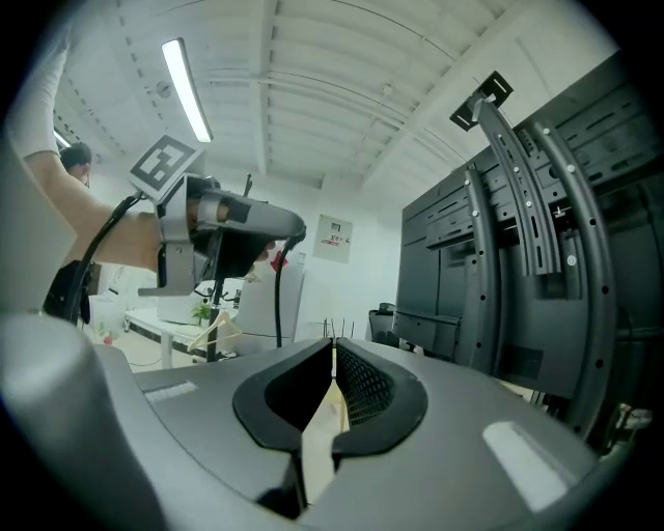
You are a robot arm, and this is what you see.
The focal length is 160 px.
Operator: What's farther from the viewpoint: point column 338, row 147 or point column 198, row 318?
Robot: Point column 338, row 147
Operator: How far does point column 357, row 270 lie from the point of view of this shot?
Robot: Approx. 205 cm
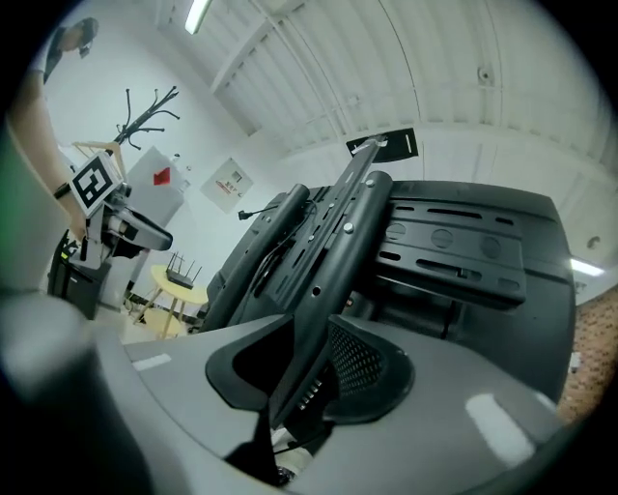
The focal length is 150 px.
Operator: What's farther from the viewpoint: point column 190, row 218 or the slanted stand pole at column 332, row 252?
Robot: Point column 190, row 218
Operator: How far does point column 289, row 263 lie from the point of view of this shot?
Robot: Approx. 28 cm
